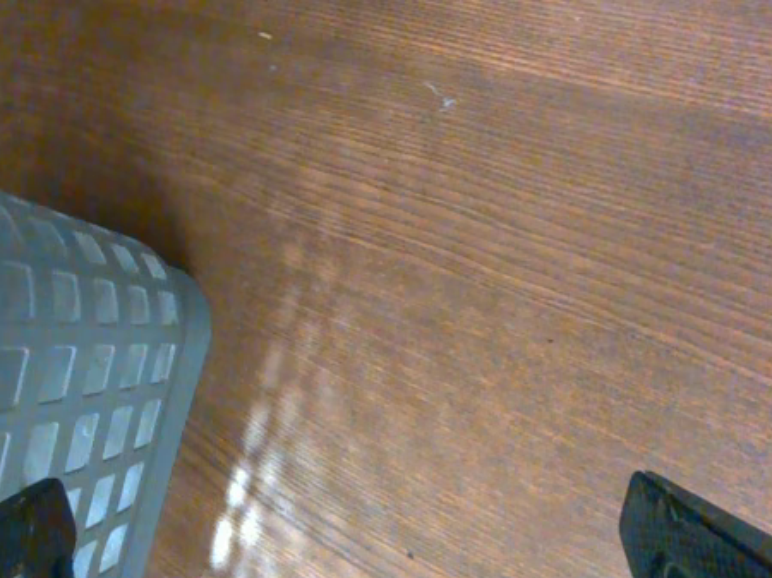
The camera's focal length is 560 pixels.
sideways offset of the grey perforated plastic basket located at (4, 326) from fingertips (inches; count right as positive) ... -4.9
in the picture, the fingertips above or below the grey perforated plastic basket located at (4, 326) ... below
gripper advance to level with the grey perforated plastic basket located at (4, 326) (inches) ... 4.1
